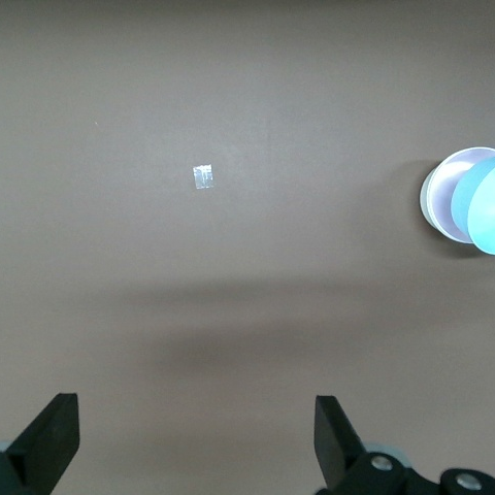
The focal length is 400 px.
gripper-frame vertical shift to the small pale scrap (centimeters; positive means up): 13.1
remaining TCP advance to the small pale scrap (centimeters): 38.9
